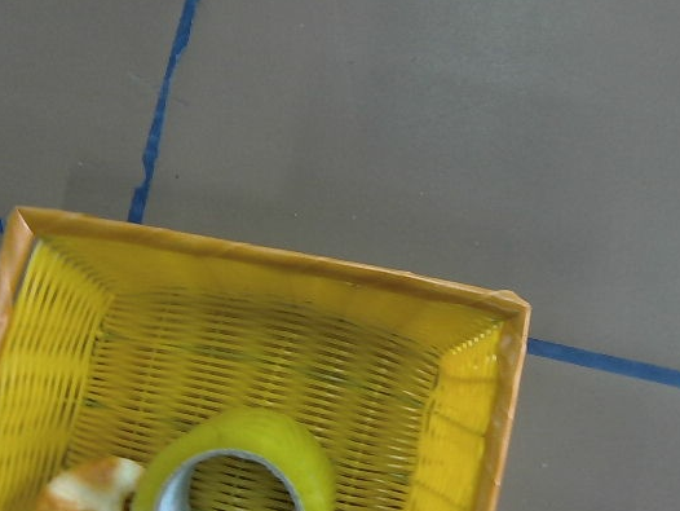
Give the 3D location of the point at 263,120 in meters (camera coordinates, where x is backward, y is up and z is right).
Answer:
(-0.401, 0.089, -0.051)

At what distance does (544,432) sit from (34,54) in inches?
16.58

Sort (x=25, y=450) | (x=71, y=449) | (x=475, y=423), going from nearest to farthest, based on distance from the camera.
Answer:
(x=475, y=423)
(x=25, y=450)
(x=71, y=449)

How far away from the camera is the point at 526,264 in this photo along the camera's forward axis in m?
0.37

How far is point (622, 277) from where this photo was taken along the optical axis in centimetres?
36.6

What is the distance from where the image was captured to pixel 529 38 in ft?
1.28

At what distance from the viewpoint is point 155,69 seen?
0.41 metres

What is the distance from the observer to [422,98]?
0.39 metres

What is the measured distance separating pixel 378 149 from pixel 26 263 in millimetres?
217

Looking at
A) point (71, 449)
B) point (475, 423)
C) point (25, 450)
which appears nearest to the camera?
point (475, 423)

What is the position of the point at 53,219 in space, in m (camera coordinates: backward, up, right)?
(-0.334, 0.020, -0.156)

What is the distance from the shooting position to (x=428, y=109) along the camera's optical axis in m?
0.39

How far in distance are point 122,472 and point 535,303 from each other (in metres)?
0.27

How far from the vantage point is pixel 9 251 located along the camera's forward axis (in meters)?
0.33

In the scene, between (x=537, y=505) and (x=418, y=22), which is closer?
(x=537, y=505)

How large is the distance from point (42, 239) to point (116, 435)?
0.13 meters

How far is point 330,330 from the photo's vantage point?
0.37 metres

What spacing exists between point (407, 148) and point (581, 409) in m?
0.20

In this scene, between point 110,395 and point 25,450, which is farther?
point 110,395

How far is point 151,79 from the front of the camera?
0.41 m

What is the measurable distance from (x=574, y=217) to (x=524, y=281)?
0.170 feet

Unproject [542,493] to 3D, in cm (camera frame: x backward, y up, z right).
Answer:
(-35.7, -14.5, 12.4)

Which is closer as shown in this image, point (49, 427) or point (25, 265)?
point (25, 265)
